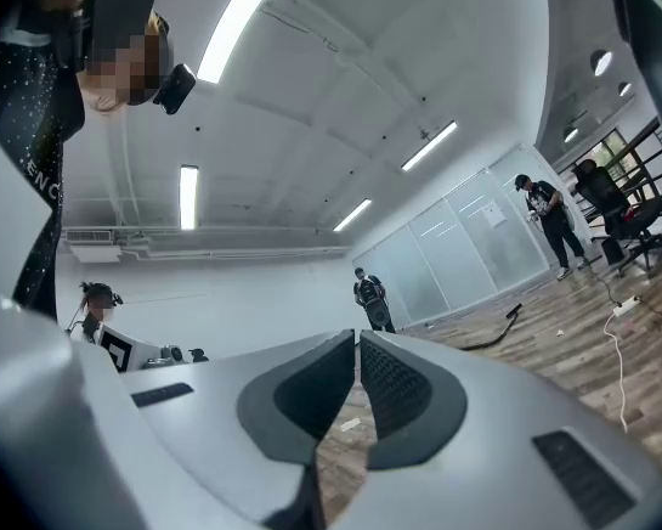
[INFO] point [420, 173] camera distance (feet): 12.6
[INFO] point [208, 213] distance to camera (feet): 12.3
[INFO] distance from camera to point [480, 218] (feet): 9.9
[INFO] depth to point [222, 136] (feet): 7.6
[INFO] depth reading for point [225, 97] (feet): 5.9
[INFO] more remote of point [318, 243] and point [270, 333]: point [318, 243]
